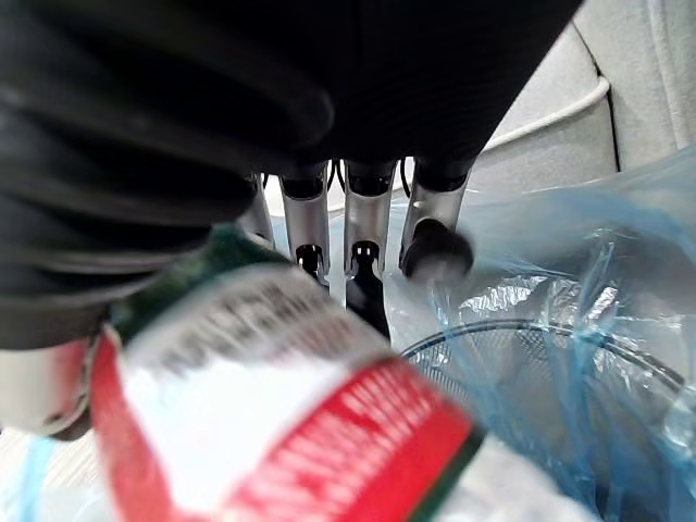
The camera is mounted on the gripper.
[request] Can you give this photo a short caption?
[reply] A robotic hand grips a red, white and green packaged item near a lined bin.
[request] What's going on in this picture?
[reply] A black and silver robotic hand is holding an item with red, white and green packaging beside a mesh bin lined with a translucent blue plastic bag, with light grey upholstery behind.
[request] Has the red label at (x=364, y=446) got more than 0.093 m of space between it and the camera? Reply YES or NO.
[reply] NO
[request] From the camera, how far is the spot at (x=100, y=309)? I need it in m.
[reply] Approx. 0.061 m
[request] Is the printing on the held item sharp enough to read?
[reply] No, the item is blurred, so its printing can't be read clearly.
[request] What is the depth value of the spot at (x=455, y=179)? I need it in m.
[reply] Approx. 0.105 m
